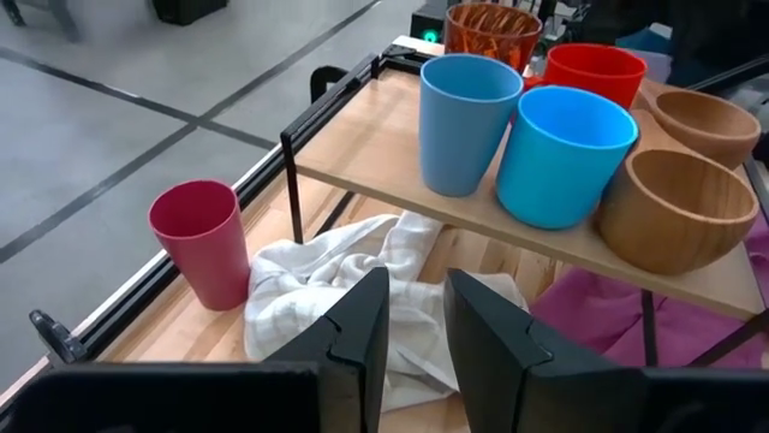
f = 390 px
Could you estimate how far the blue mug seen at (471, 84) is from the fingertips of the gripper?
A: 270 millimetres
B: 554 millimetres
-> A: 270 millimetres
Determine if the end effector, advanced 180 millimetres along its pointing direction, would still be short of the white cloth seen at (314, 260).
A: No
B: Yes
-> B: Yes
Right or left: which way to slide the gripper toward the white cloth seen at (314, 260)?
A: left
B: right
-> A: left
